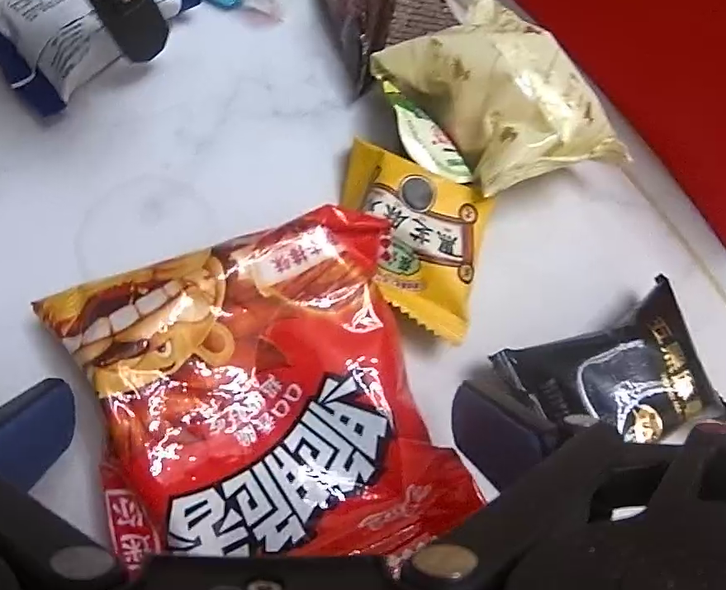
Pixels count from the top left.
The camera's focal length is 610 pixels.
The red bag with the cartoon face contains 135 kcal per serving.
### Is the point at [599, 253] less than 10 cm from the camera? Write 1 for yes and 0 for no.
0

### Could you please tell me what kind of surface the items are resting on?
A white marble-patterned tabletop

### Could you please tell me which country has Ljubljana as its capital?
Slovenia

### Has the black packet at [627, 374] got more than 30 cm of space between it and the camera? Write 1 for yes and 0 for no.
0

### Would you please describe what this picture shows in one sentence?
A robot gripper is positioned over a large red snack bag, with several smaller wrapped packets in yellow, cream, black and other colours lying around it.

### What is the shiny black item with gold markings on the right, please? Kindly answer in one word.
Packet

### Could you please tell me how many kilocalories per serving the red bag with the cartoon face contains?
It contains 135 kcal per serving.

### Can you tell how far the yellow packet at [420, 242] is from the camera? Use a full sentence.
Judging by eye, the yellow packet at [420, 242] is 18.2 cm from the camera.

